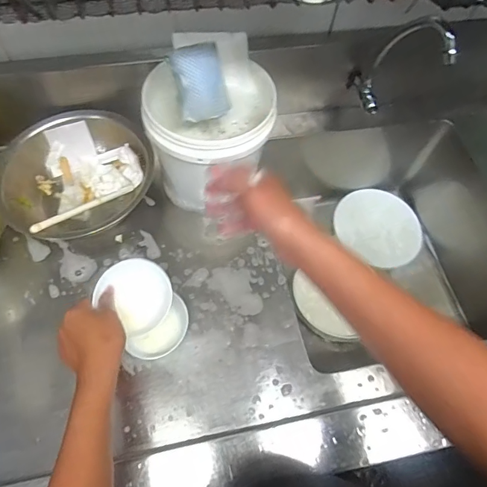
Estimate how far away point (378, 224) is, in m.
1.046
